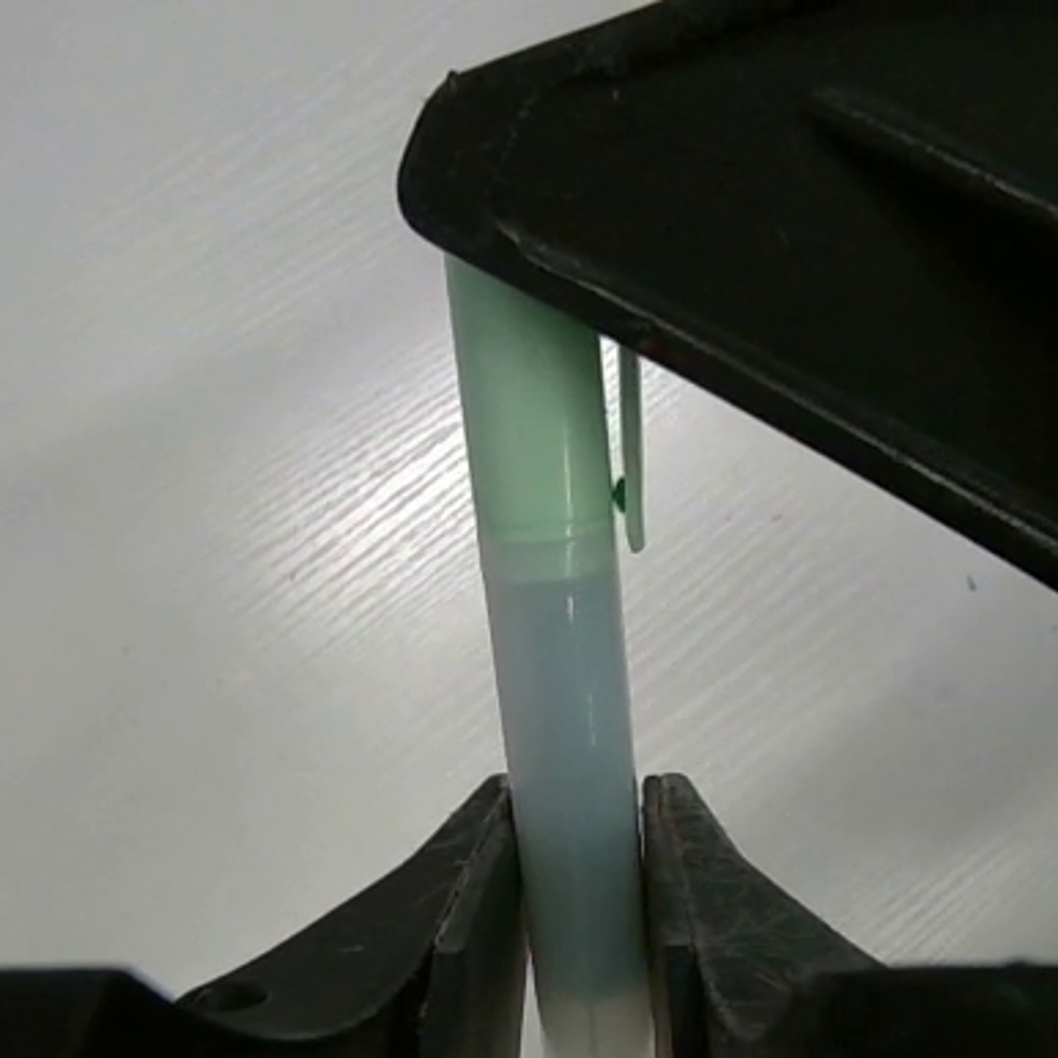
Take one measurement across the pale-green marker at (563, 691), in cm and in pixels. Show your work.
True size ≈ 1.4 cm
Endpoints: (498, 699), (627, 685)
Size in the image = √((627 - 498)² + (699 - 685)²) = 130 px
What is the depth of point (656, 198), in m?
0.089
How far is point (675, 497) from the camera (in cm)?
33.0
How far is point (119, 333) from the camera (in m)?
0.314
